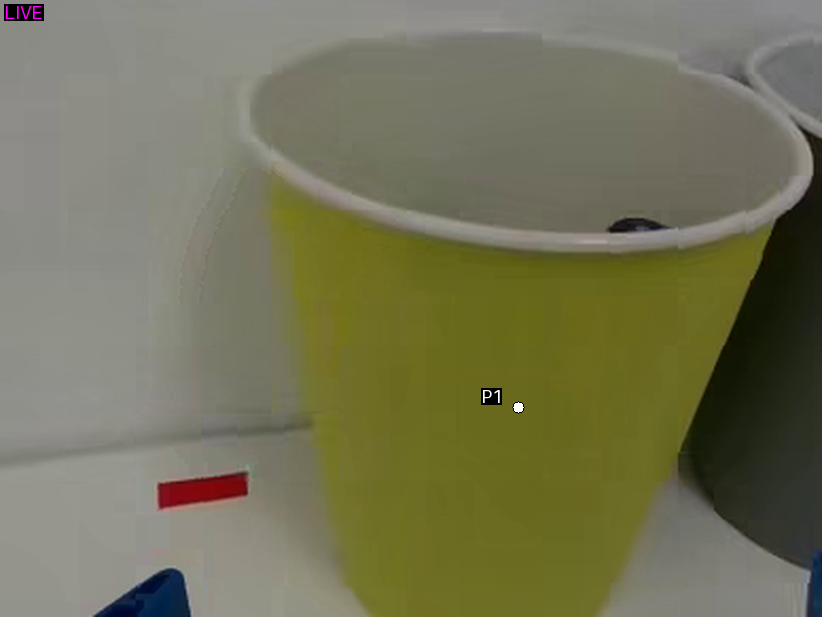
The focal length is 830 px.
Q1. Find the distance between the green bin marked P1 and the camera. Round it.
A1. 28 cm

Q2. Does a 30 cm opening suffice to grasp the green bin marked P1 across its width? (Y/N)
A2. Y

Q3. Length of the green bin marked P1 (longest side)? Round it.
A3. 26 cm

